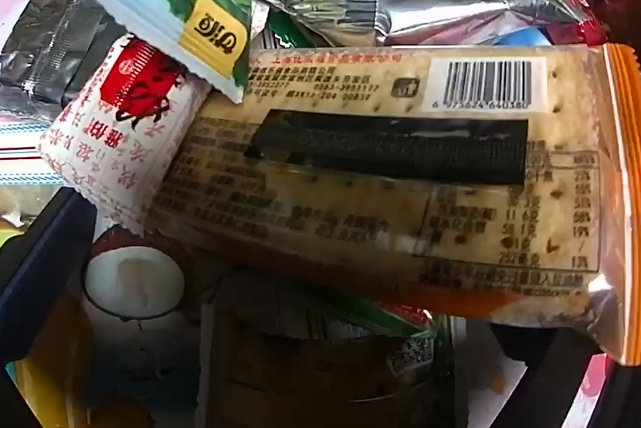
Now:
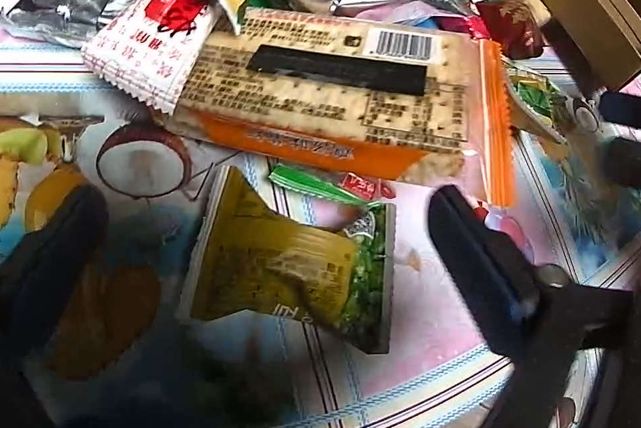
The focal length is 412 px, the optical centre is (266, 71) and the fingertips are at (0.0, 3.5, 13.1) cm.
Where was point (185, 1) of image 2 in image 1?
[155, 68]
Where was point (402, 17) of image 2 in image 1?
[483, 36]
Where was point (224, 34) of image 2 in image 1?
[221, 100]
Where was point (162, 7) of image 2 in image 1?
[122, 83]
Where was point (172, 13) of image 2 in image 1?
[135, 91]
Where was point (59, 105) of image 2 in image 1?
[41, 201]
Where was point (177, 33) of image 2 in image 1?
[141, 120]
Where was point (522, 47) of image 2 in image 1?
out of view
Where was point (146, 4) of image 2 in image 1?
[103, 80]
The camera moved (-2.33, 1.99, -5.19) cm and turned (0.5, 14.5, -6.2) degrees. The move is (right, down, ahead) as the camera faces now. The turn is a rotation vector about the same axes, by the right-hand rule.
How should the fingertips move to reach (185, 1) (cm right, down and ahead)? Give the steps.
In image 1: (155, 68)
Lens distortion: small
Without the rotation = (155, 68) rotated by (-0.5, -14.5, 6.2) degrees = (33, 52)
Shift in x = 33 - 185 = -152 px
Pixels from centre = 33 - 266 = -233 px
Depth = (focal length * move right - pixels from centre * move ahead) / shift = (412 * (-2.33) - (-233) * (-5.19)) / (-152) = (-959.96 - 1209.27) / (-152) = -2169.23 / (-152) = 14.3 cm
Right of the camera = (x - centre x) * depth / focal length = (185 - 266) * 14.3 / 412 = -2.8 cm
Down from the camera = (y - centre y) * depth / focal length = (1 - 71) * 14.3 / 412 = -2.4 cm
Offset = (right, down, depth) - fingertips = (-2.8, -2.4, 14.3) - (0.0, 3.5, 13.1) = (-2.8, -5.9, 1.2) cm
Is that point where the fingertips would close? no
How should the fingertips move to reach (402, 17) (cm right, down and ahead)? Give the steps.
In image 1: (483, 36)
Lens distortion: large, but it mostly cancels out here
Without the rotation = (483, 36) rotated by (-0.5, -14.5, 6.2) degrees = (365, 59)
Shift in y = 59 - 17 = 42 px
Pixels from centre = 59 - 71 = -12 px
Depth = (focal length * move down - pixels from centre * move ahead) / shift = (412 * 1.99 - (-12) * (-5.19)) / 42 = (819.88 - 62.28) / 42 = 757.6 / 42 = 18.0 cm
Right of the camera: about 6.2 cm
Down from the camera: about -2.5 cm
Offset = (right, down, depth) - fingertips = (6.2, -2.5, 18.0) - (0.0, 3.5, 13.1) = (6.2, -6.0, 4.9) cm
Is that point where the fingertips would close? no
